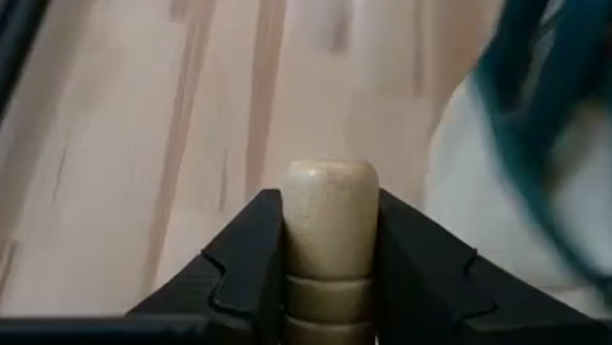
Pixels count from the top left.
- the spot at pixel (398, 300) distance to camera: 8.6 cm
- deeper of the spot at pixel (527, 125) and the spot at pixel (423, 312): The spot at pixel (527, 125)
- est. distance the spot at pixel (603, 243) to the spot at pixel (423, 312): 11.5 cm
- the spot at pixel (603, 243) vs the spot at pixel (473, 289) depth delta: 9.6 cm
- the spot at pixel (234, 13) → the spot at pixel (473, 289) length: 26.5 cm
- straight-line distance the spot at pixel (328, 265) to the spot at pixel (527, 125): 11.9 cm
